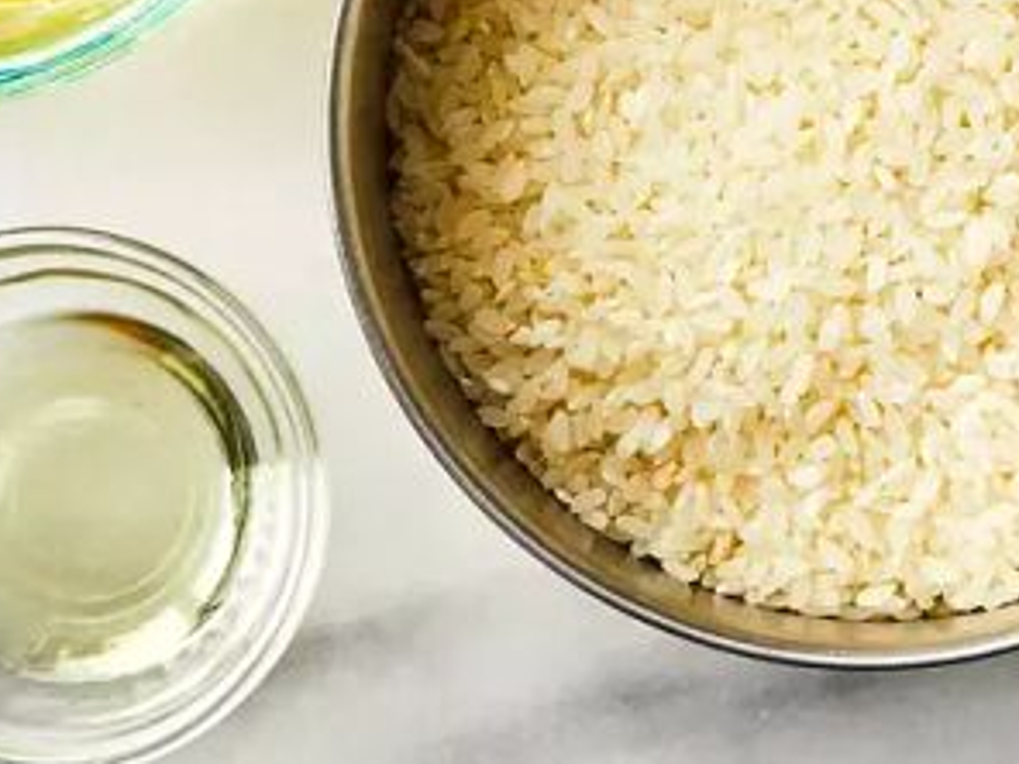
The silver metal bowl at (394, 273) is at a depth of 568 mm.
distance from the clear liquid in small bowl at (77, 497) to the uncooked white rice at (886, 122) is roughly 140 mm
